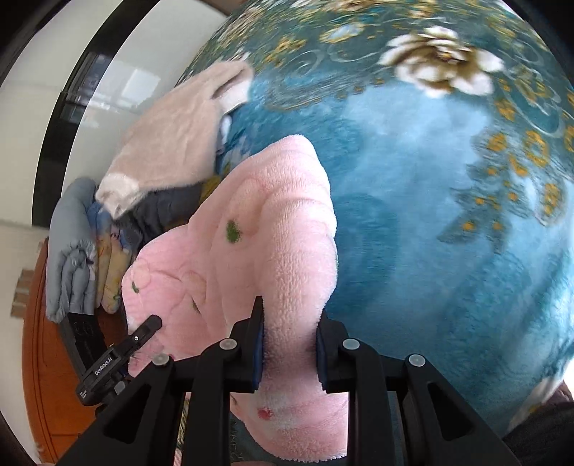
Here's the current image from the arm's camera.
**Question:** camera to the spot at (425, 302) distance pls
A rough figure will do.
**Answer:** 149 mm.

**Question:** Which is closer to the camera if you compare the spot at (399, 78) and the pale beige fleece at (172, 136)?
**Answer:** The spot at (399, 78).

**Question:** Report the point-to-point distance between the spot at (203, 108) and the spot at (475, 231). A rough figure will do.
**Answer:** 378 mm.

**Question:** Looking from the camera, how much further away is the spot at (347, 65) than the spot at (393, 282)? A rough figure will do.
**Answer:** 53 mm.

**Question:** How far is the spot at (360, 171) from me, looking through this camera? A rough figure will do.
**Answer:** 202 mm.

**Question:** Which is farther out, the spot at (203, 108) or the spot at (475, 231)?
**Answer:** The spot at (203, 108).

